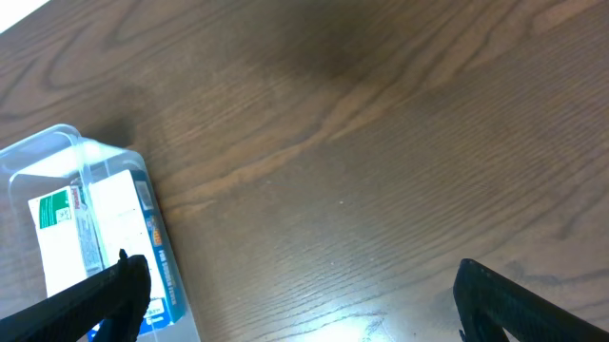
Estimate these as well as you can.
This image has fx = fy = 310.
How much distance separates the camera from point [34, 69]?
Its depth is about 40.4 centimeters.
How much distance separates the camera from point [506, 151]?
Its depth is about 29.0 centimeters.
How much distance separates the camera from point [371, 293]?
Its depth is about 30.5 centimeters.
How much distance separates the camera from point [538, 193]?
Its depth is about 28.2 centimeters.
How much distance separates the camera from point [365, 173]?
Its depth is about 31.4 centimeters.
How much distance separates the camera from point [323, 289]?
Its depth is about 31.5 centimeters.
